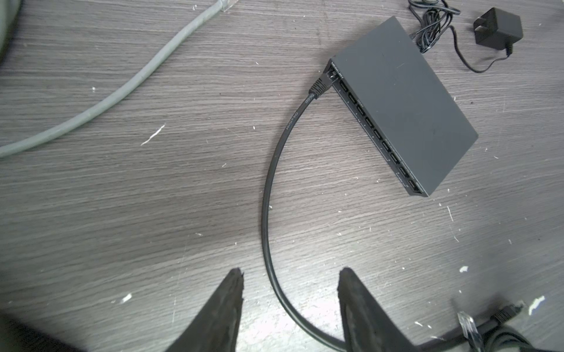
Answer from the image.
If the plug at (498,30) were slid sideways to the farther side edge of the photo, which edge would it reach, right or left?
=> left
With col = 1 - int(2 * x / width), which index would the plug get, column 1 or column 0?
=> column 0
Panning which way, left or right, would be a mistake if you want the dark-grey plastic switch box at (388,86) centred in the shot?
=> left
